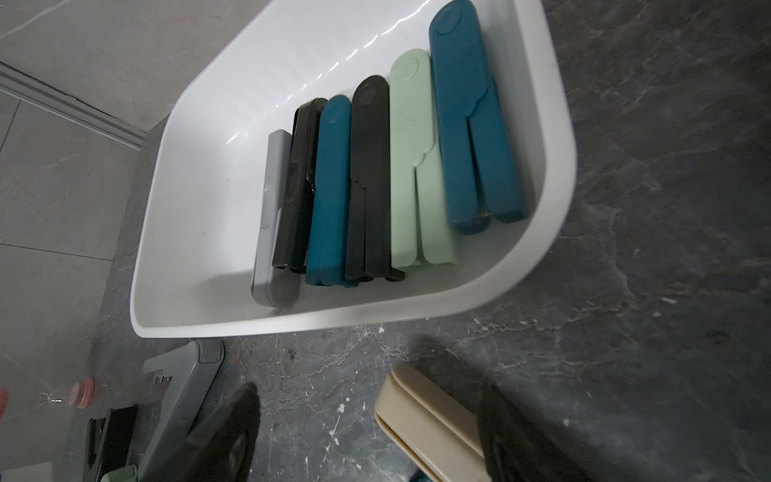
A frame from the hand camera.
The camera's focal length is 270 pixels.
Is the white storage box near [309, 49] located at the right of the gripper, in this picture?
Answer: No.
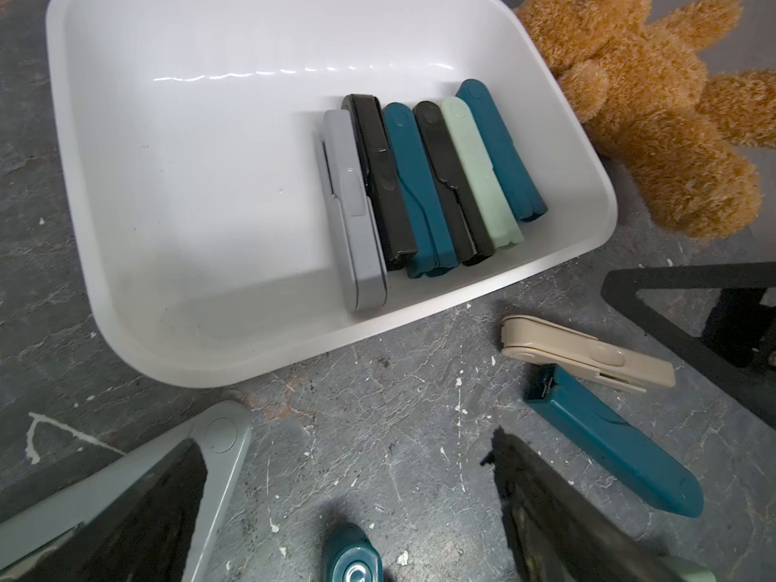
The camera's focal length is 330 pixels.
Is the brown teddy bear near [663, 118] located at the right of the gripper, in this picture?
Answer: Yes.
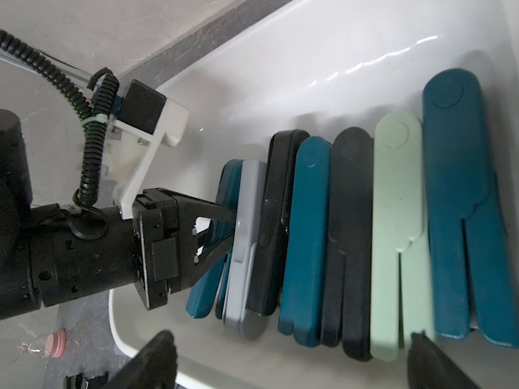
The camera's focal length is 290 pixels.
Is the white storage box near [425, 8] located at the right of the gripper, in this picture?
Answer: Yes.
